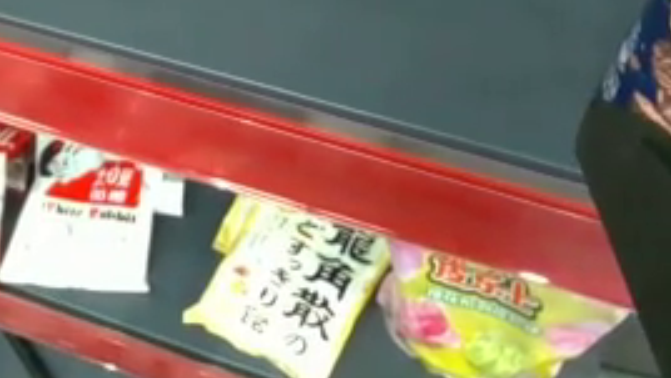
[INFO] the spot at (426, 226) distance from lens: 33.9 cm
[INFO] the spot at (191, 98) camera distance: 33.7 cm
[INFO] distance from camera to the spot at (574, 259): 33.2 cm
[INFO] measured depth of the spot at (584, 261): 33.2 cm
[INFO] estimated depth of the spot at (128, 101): 34.1 cm
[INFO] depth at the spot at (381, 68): 34.3 cm
